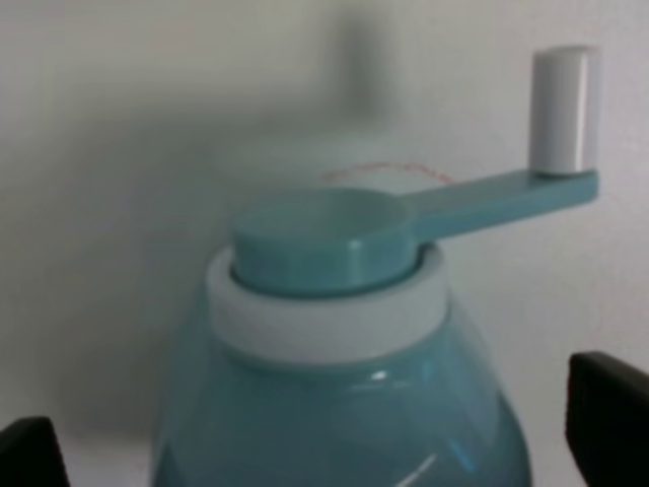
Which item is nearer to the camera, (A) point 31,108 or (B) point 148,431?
(A) point 31,108

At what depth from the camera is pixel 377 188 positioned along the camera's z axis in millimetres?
150

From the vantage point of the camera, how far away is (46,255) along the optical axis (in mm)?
145

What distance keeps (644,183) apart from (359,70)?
7.7 cm

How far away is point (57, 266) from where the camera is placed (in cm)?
14.6

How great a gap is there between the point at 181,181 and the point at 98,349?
0.049 m

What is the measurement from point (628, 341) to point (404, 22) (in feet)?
0.340

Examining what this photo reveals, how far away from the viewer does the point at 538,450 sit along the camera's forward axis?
17.8 centimetres

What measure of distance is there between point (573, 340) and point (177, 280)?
0.346 ft

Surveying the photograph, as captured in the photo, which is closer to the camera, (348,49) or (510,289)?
(348,49)

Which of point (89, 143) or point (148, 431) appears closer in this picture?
point (89, 143)

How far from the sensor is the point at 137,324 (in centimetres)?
15.4

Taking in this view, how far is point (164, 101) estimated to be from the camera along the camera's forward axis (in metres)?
0.136

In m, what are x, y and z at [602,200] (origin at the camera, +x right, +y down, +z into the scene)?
(0.070, -0.010, 0.155)

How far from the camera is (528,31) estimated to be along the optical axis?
141 millimetres

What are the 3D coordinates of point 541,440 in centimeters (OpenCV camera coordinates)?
(6.2, 5.7, 17.7)

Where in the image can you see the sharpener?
(335, 305)

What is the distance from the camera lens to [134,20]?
0.429ft
